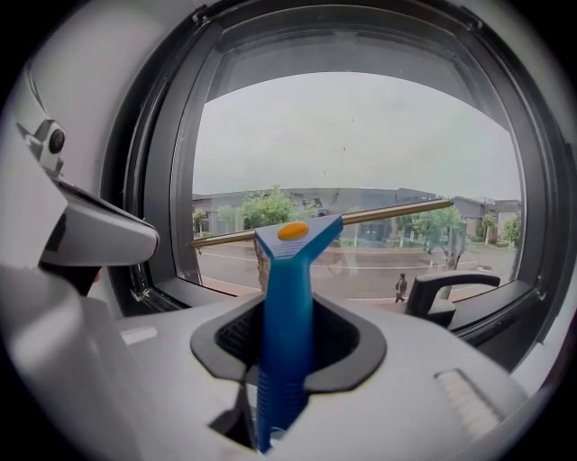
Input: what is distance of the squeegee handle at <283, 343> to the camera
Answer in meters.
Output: 0.060 metres.
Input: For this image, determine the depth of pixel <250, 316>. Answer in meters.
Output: 0.066 metres.
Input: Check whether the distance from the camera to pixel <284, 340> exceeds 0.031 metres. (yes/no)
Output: Yes.
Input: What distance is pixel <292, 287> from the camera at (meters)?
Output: 0.080 metres.
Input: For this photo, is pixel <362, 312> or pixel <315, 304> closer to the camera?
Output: Pixel <362, 312>.
